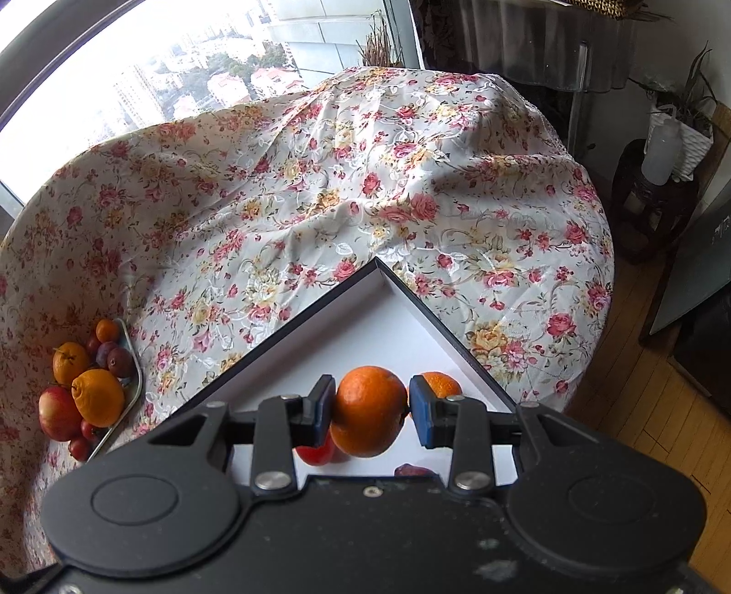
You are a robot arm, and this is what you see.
- nearest to cam (the spot at (288, 53)|the spot at (265, 377)): the spot at (265, 377)
- camera depth of the spot at (226, 543): 3.8 cm
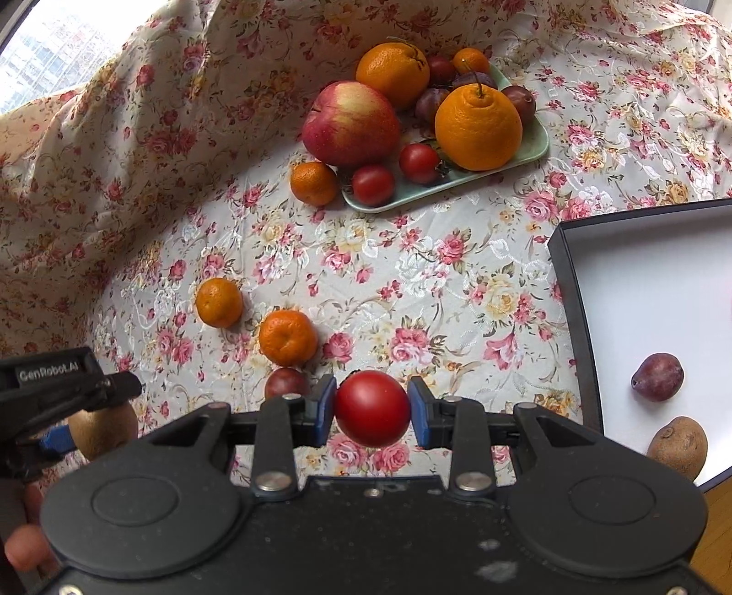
- nearest to cam (the spot at (282, 421)|the spot at (559, 369)): the spot at (282, 421)
- camera depth of the spot at (137, 515): 3.8 cm
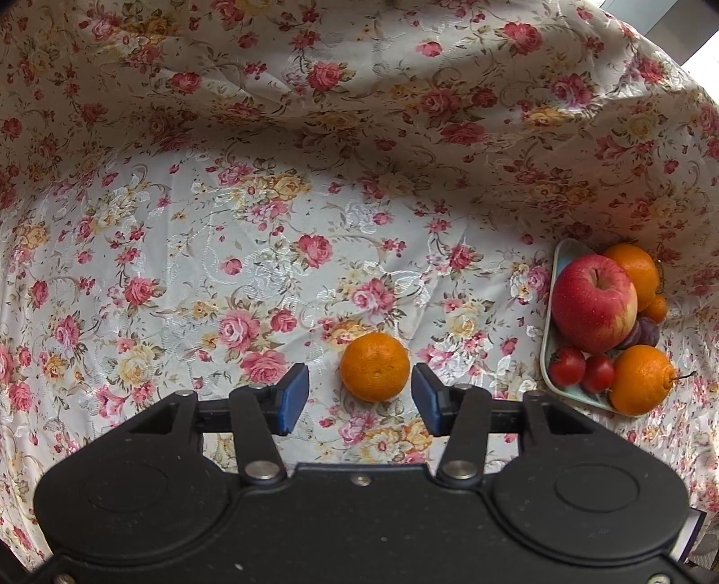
- nearest to cam (the spot at (618, 179)|the spot at (137, 535)): the spot at (137, 535)
- camera depth of the spot at (157, 255): 21.5 cm
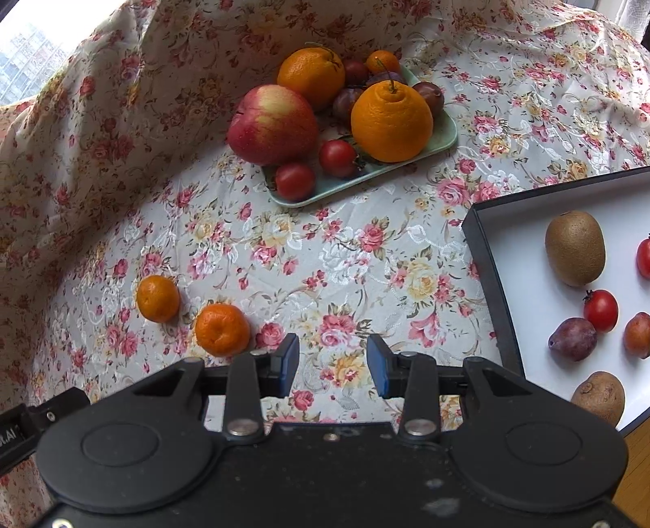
- nearest to cam (the spot at (87, 373)|the spot at (488, 234)): the spot at (488, 234)
- camera depth of the spot at (178, 70): 22.1 cm
